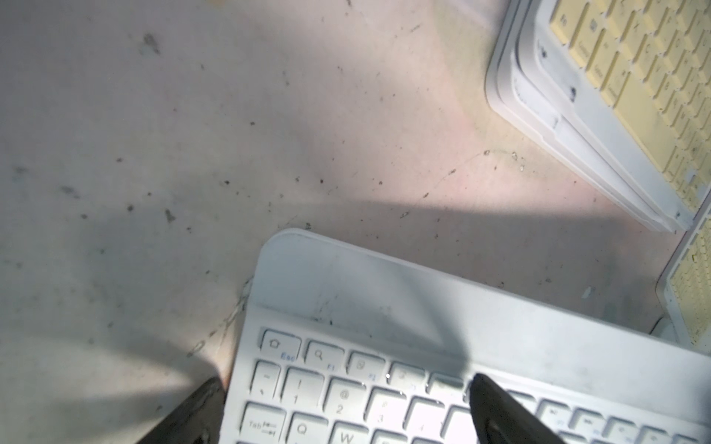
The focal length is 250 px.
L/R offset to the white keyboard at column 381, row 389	right: 0.013 m
